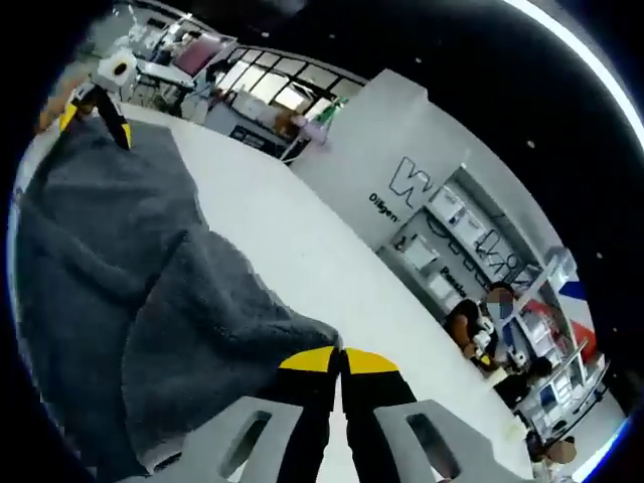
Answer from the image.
Q1. From the camera's point of view, is the spot at (279,120) more than 200 cm away?
[1] Yes
[2] No
A1. [1]

Q2. Depth comparison between the spot at (378,295) and the spot at (351,127): which is farther?
[1] the spot at (351,127)
[2] the spot at (378,295)
A2. [1]

Q3. Is the spot at (452,382) or is the spot at (269,183) the farther one from the camera?
[1] the spot at (269,183)
[2] the spot at (452,382)
A3. [1]

Q4. Camera-wise, the spot at (395,138) or the spot at (356,325), which is closer?
[1] the spot at (356,325)
[2] the spot at (395,138)
A4. [1]

